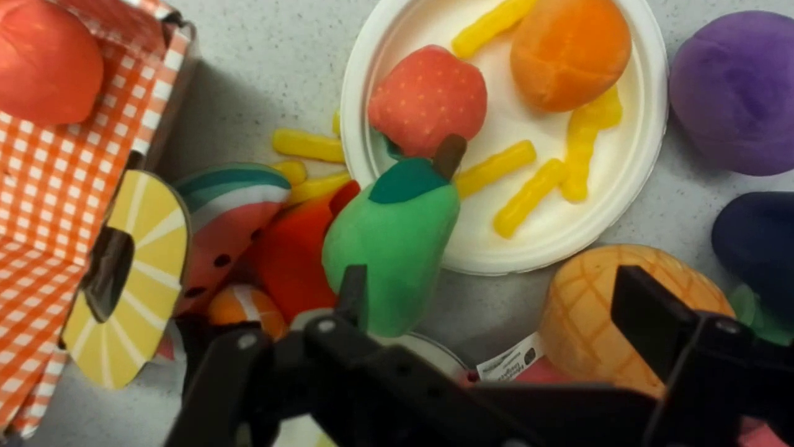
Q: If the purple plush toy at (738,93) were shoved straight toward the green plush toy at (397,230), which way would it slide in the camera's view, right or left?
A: left
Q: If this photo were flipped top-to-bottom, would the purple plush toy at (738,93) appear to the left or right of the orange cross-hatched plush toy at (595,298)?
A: right
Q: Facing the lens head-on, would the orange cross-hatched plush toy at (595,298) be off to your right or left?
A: left
